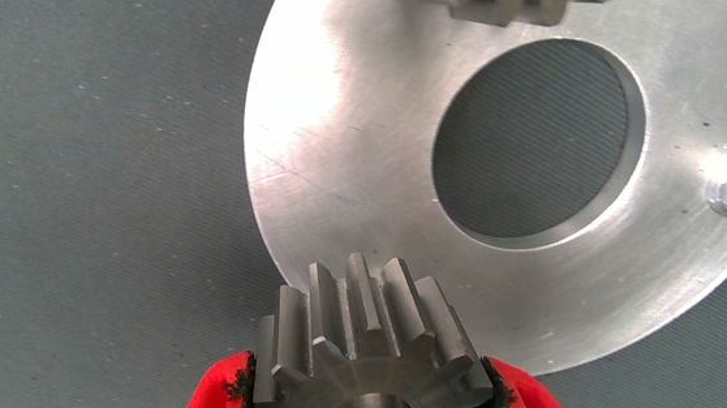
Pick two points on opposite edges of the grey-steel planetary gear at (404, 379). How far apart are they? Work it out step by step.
Actual size ≈ 3.8 cm
Edge pixels: (256, 379), (487, 379)
Size in pixels = 487 − 256 = 231 px
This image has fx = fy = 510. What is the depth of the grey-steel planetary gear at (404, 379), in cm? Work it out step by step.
Depth = focal length × actual size ÷ size in pixels = 510 × 3.8 ÷ 231 = 8.4 cm
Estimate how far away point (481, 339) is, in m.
0.14
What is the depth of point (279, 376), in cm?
8.0
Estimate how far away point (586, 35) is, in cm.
10.7
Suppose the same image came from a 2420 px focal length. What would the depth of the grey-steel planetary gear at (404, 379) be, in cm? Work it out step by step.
Depth = focal length × actual size ÷ size in pixels = 2420 × 3.8 ÷ 231 = 39.8 cm
